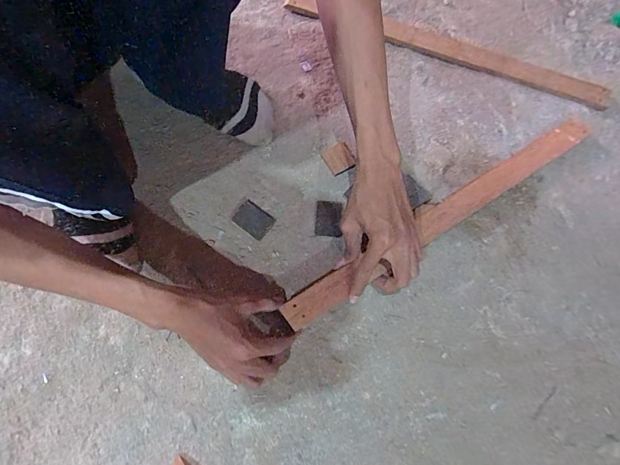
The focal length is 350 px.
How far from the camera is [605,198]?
1.748 feet

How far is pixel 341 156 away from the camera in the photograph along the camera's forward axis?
20.24 inches

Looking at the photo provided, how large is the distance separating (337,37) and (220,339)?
34.4 cm

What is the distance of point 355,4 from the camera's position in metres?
0.367

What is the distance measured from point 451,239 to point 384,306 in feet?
0.431

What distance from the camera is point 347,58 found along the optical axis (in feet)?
1.261

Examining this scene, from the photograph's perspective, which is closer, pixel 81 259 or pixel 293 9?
pixel 81 259

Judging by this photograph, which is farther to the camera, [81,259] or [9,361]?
[9,361]

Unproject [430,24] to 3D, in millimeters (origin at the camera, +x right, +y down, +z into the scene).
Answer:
(194, -341, 603)

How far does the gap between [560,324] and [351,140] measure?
357mm

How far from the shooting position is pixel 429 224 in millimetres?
482

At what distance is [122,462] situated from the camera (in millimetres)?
388

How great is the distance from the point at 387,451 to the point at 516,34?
2.156 ft

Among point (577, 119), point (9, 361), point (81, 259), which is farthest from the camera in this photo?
point (577, 119)

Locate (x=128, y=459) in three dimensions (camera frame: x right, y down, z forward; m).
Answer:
(-0.211, 0.263, 0.388)

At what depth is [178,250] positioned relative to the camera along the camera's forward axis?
458 millimetres

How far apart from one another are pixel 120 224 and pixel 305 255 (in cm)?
24.7

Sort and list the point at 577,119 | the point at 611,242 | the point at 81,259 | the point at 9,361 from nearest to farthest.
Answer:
1. the point at 81,259
2. the point at 9,361
3. the point at 611,242
4. the point at 577,119

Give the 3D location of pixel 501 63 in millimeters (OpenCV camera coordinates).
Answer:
(293, -263, 585)

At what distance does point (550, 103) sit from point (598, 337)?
1.101ft

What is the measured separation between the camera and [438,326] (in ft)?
1.516

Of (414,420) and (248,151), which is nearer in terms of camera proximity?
(414,420)

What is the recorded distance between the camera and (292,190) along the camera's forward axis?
0.502m
